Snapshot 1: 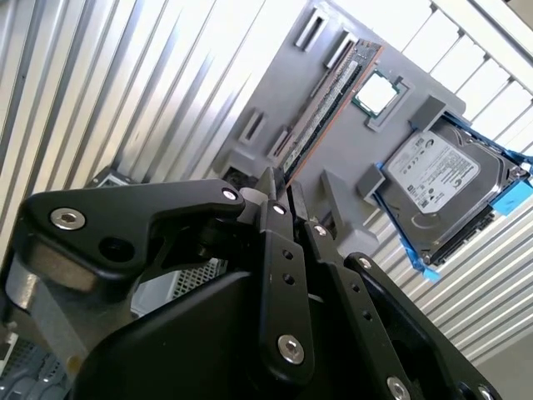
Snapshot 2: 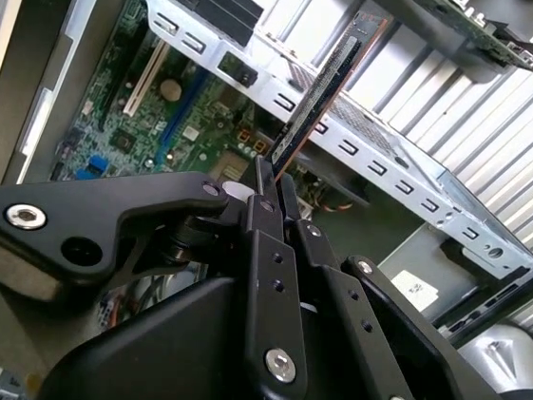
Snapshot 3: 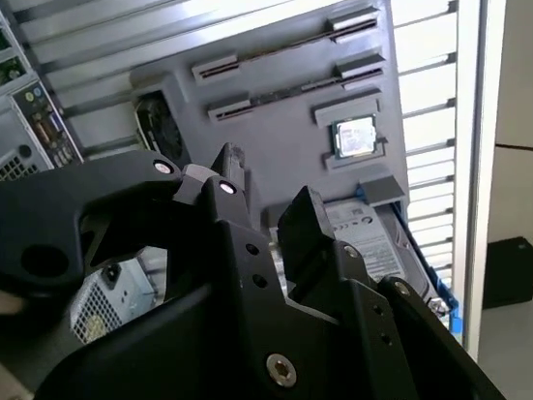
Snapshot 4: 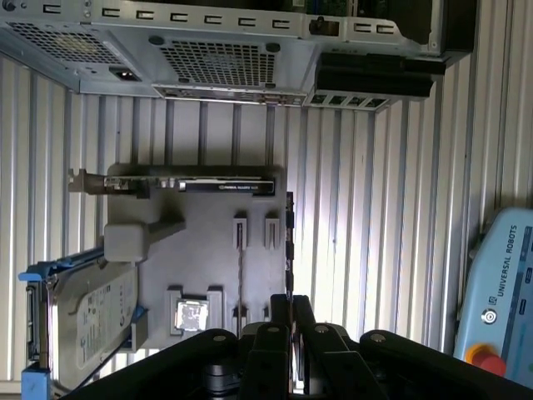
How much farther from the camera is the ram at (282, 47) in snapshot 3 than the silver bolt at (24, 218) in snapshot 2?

0.243 metres.

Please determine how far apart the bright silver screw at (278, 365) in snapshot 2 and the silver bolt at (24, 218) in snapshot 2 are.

0.051 metres.

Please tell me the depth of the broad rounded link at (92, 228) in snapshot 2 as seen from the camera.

0.071 metres.

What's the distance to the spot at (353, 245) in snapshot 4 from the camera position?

0.393 metres.

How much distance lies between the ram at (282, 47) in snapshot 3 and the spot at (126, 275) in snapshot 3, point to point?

0.283 metres.

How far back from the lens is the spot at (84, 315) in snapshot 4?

0.272 metres.

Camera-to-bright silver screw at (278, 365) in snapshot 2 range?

0.063 metres.

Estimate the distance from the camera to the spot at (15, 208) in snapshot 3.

0.065 metres.

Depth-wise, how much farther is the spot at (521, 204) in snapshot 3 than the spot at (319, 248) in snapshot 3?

1.201 metres.

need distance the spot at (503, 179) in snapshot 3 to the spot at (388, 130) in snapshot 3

1.135 metres.

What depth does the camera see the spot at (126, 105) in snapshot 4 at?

0.380 metres.

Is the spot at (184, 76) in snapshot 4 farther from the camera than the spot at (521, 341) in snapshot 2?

No.

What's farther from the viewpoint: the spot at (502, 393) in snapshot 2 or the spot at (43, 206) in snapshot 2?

The spot at (502, 393) in snapshot 2.

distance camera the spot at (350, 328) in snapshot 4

0.398 metres.

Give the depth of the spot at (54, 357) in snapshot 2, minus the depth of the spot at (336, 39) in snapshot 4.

-0.155 metres.

